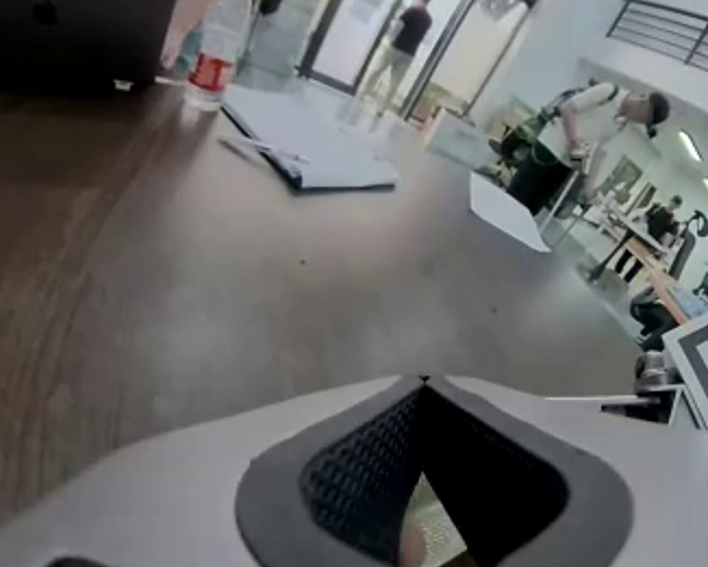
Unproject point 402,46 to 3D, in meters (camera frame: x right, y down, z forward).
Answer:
(0.534, -3.001, 3.488)

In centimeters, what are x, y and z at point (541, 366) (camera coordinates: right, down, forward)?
(22.4, 11.0, 36.7)

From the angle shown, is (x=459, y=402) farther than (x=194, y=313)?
No

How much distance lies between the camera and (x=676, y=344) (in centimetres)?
13.8

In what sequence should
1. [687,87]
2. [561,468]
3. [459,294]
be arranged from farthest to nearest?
[687,87], [459,294], [561,468]

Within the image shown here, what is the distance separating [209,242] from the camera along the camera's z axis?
30.9 cm

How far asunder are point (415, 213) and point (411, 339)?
0.262 m

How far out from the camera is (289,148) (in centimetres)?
46.6

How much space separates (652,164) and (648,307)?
4.178m

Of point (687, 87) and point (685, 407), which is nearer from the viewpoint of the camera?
point (685, 407)

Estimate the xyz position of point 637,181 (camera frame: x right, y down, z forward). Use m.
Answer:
(4.755, -1.556, 4.120)

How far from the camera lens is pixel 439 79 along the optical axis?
3.924 m

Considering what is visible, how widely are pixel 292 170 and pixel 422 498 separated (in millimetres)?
396

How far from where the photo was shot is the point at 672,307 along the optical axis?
3.085 ft

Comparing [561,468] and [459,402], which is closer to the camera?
[561,468]

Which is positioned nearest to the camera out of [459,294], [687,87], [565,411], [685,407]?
[565,411]

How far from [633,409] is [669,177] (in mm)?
6228

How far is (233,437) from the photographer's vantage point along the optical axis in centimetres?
8.2

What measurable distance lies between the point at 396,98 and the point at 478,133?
4.561ft

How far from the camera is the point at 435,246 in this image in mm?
473

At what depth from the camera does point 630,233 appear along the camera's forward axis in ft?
8.820

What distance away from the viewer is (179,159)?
0.369m

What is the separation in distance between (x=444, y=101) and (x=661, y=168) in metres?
3.885
